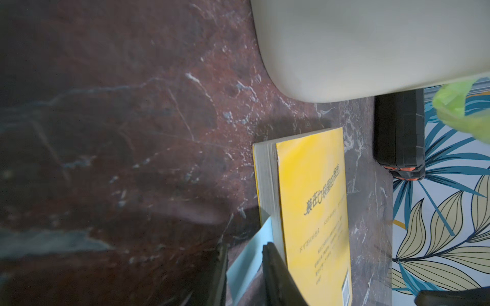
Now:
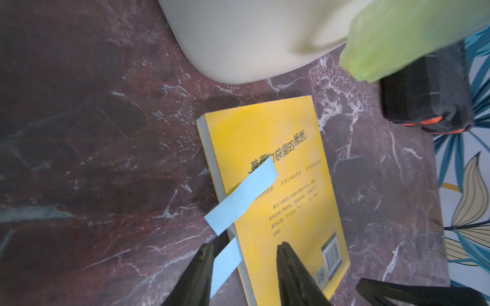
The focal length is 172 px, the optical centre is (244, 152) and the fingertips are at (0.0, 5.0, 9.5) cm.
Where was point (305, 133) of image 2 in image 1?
[339, 167]
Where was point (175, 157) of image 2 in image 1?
[237, 173]
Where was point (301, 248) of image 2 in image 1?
[331, 290]
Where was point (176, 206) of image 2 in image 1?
[230, 235]
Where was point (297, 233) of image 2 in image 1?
[330, 277]
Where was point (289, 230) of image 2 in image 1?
[325, 275]
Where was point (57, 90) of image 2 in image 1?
[123, 51]
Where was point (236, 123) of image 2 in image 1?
[300, 155]
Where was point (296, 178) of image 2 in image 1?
[333, 216]
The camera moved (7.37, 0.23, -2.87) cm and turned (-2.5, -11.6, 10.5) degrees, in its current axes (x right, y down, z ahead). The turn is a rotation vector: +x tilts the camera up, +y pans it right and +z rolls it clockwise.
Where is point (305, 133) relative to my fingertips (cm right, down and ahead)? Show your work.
Same point in image 1: (339, 167)
Lens distortion: small
Corrected for the turn = (339, 167) rotated by (2.5, 11.6, -10.5) degrees = (391, 137)
Parallax in x = 391 - 305 = 86 px
Pixels from centre = 391 - 244 = 147 px
Depth = (focal length * move right - pixels from centre * move ahead) / parallax = (172 * 7.37 - 147 * (-2.87)) / 86 = (1267.64 - (-421.89)) / 86 = 1689.53 / 86 = 19.6 cm
Right of the camera ≈ 7.1 cm
Down from the camera ≈ -2.0 cm
From the fingertips = (right, down, depth) - fingertips = (7.1, -2.0, 19.6) - (0.0, 5.0, 9.5) = (7.1, -7.0, 10.1) cm
Between the fingers? no
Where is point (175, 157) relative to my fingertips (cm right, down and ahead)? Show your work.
Same point in image 1: (237, 173)
Lens distortion: small
Corrected for the turn = (237, 173) rotated by (2.5, 11.6, -10.5) degrees = (275, 163)
Parallax in x = 275 - 175 = 100 px
Pixels from centre = 275 - 244 = 31 px
Depth = (focal length * move right - pixels from centre * move ahead) / parallax = (172 * 7.37 - 31 * (-2.87)) / 100 = (1267.64 - (-88.97)) / 100 = 1356.61 / 100 = 13.6 cm
Right of the camera = (x - centre x) * depth / focal length = (175 - 244) * 13.6 / 172 = -5.5 cm
Down from the camera = (y - centre y) * depth / focal length = (157 - 152) * 13.6 / 172 = 0.4 cm
From the fingertips = (right, down, depth) - fingertips = (-5.5, 0.4, 13.6) - (0.0, 5.0, 9.5) = (-5.5, -4.6, 4.1) cm
Between the fingers? no
